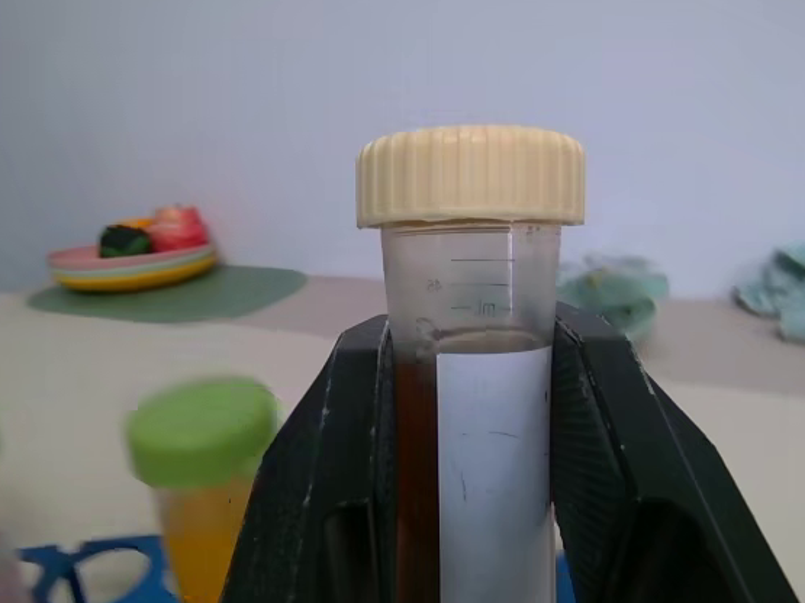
**in camera coordinates (x forward, y left, z up), what is the position of the white label? use cm.**
(7.8, -1.1, -3.0)

